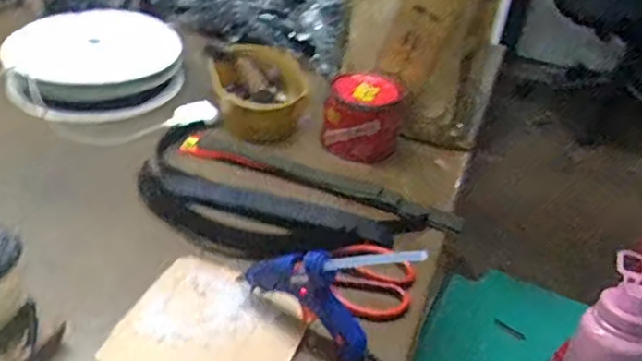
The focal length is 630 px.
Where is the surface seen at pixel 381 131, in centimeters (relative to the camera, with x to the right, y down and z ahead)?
(8.0, -6.4, 83.4)

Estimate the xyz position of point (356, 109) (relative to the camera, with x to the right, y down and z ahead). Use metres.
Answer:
(0.046, -0.093, 0.827)

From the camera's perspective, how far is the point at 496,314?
3.469 ft

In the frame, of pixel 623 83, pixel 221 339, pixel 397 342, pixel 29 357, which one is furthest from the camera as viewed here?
pixel 623 83

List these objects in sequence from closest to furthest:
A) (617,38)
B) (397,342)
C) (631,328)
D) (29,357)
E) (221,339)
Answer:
1. (29,357)
2. (221,339)
3. (631,328)
4. (397,342)
5. (617,38)

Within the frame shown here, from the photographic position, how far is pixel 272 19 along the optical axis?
3.596ft

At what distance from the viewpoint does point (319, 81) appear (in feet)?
3.428

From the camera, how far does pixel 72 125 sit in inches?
32.90

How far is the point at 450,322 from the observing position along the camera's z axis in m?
1.018

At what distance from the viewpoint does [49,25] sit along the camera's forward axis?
100.3 cm

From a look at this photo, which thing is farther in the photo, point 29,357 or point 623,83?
point 623,83

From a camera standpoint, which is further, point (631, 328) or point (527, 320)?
point (527, 320)

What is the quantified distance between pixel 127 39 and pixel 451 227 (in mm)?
573

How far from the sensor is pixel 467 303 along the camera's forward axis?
105.4cm

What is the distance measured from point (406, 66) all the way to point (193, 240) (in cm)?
40.1

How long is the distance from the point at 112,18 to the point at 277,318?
2.139ft

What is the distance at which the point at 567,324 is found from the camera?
105.3 centimetres

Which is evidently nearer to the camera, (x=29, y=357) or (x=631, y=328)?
(x=29, y=357)

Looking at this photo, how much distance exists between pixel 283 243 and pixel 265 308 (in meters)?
0.109

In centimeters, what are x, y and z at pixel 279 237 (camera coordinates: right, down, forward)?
(-4.7, 6.4, 71.0)

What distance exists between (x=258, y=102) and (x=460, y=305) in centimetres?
48.1

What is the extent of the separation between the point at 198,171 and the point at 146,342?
29.1 cm

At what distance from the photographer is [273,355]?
570 mm
